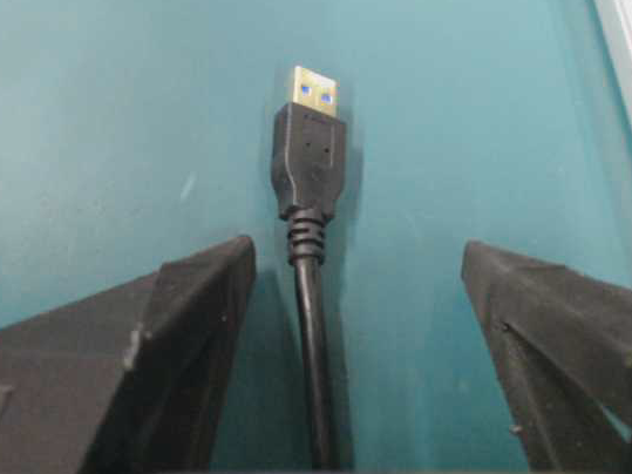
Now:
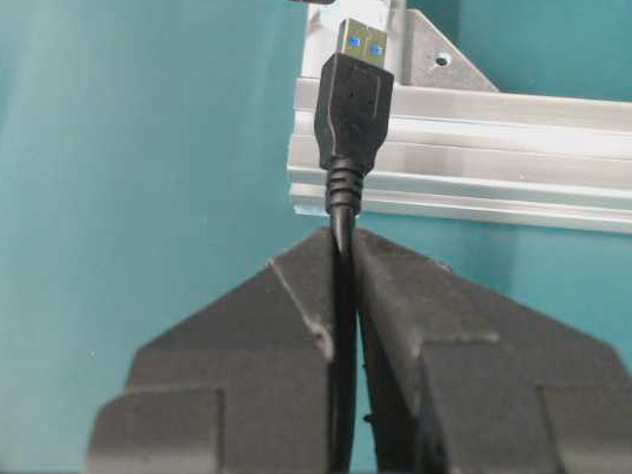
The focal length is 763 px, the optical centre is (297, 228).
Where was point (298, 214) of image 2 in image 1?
out of view
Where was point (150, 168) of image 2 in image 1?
out of view
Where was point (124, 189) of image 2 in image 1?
out of view
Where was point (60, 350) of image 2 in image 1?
out of view
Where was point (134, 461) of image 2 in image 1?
moved
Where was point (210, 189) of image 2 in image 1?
out of view
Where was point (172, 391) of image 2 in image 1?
on the gripper
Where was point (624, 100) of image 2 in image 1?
out of view
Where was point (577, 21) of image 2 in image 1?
out of view
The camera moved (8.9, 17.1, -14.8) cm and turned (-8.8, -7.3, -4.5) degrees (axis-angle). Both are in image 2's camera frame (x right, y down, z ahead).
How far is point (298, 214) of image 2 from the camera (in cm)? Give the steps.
Same point in image 1: out of view, so can't triangulate
Depth by eye ≈ 24.3 cm
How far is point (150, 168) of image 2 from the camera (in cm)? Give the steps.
Same point in image 1: out of view, so can't triangulate
Depth by eye ≈ 24.9 cm
